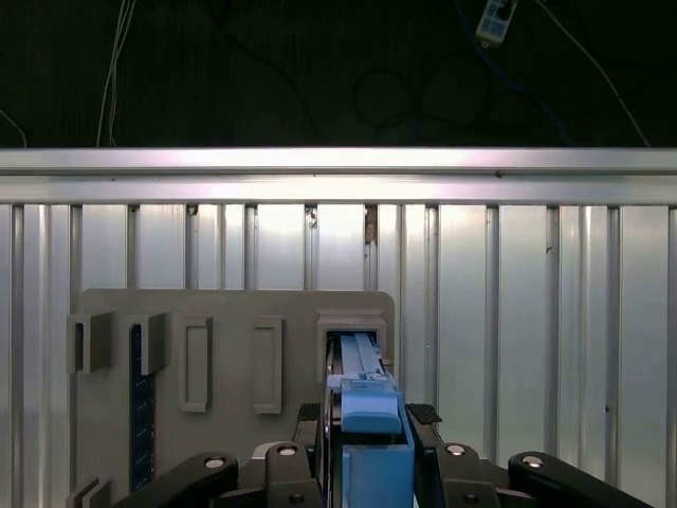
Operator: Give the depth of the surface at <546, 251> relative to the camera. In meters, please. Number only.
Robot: 0.278
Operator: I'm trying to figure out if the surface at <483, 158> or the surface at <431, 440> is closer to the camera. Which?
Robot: surface at <431, 440>
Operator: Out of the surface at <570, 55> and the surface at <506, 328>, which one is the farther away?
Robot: surface at <570, 55>
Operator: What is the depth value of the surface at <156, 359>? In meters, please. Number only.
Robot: 0.259
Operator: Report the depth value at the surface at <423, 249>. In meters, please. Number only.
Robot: 0.279
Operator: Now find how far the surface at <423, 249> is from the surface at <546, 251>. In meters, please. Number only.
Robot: 0.082
